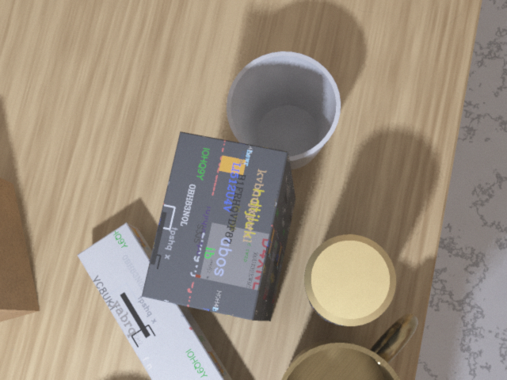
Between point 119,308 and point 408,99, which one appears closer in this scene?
point 119,308

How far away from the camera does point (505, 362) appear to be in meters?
1.120

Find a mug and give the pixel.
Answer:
[352,359]

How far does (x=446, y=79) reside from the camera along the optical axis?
57.1 centimetres

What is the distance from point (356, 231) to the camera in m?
0.556

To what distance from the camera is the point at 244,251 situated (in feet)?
1.309

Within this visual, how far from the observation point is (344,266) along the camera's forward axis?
41.9 centimetres

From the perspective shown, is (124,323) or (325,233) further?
(325,233)

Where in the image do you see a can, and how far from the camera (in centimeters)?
[349,280], 41.7 centimeters

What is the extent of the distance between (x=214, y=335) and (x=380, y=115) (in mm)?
213

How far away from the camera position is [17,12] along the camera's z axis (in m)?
0.613

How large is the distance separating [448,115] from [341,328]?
18.4 centimetres

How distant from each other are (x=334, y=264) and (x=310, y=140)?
169 mm

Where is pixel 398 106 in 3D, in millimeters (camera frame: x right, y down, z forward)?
(114, -66, 571)

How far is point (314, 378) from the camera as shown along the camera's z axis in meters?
0.535

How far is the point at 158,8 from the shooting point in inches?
23.73

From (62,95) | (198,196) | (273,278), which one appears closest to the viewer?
(198,196)

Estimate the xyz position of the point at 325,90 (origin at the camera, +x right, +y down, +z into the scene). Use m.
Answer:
(0.051, -0.070, 0.510)
